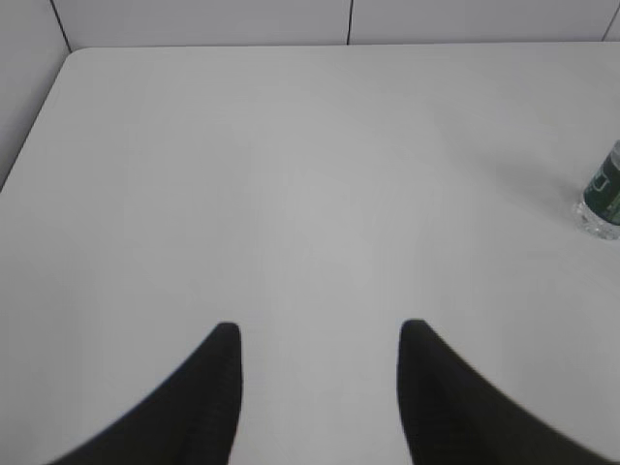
The distance between the lens and the dark green label @ (602, 196) is forty-four centimetres.
From the hand's current position, the dark green label @ (602, 196) is to the right.
